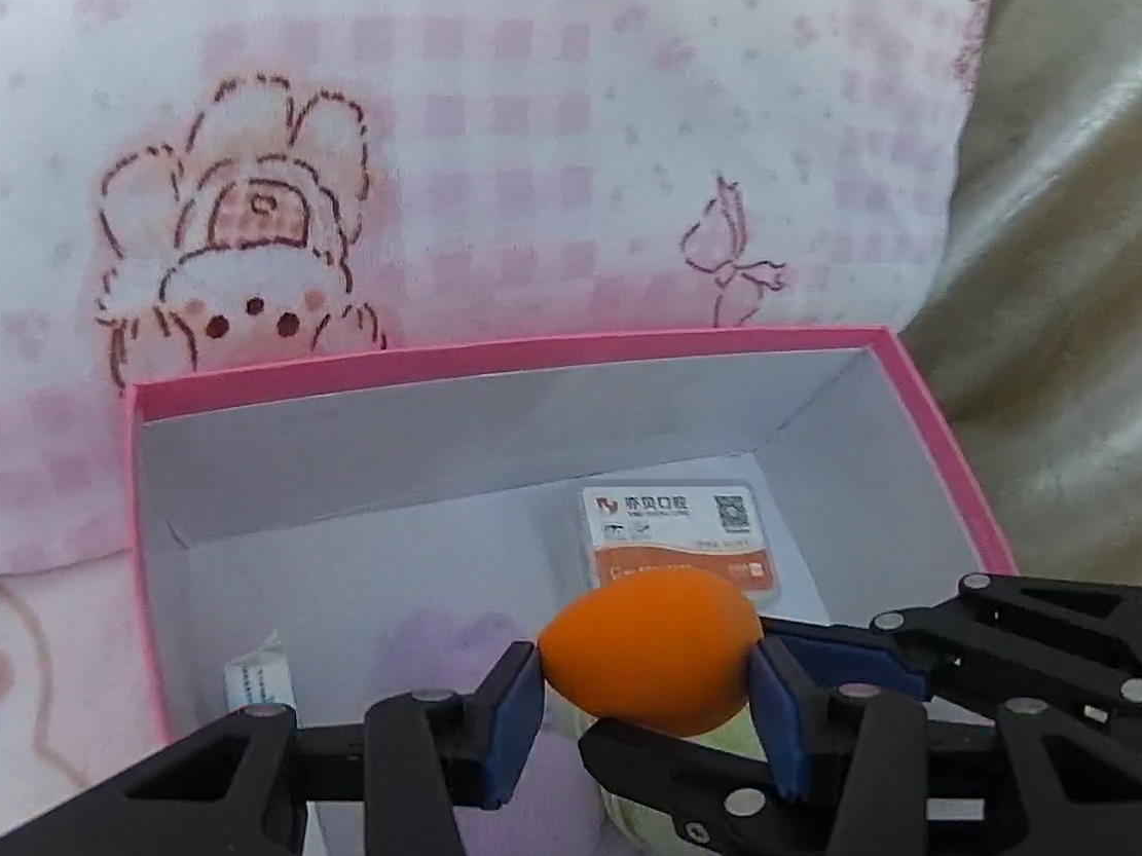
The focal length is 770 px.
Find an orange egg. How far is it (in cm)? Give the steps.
Position in the image: (654, 647)
Endpoints: (629, 722), (666, 569)
Size in pixels = √((666 − 629)² + (722 − 569)²) = 157 px
Physical size ≈ 3.3 cm
Distance = focal length × physical size ÷ size in pixels = 770 × 3.3 ÷ 157 = 16.2 cm
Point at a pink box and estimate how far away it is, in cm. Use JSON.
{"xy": [311, 504], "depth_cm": 26.0}
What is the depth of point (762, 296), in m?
0.360
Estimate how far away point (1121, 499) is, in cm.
53.3
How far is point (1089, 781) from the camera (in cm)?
7.6
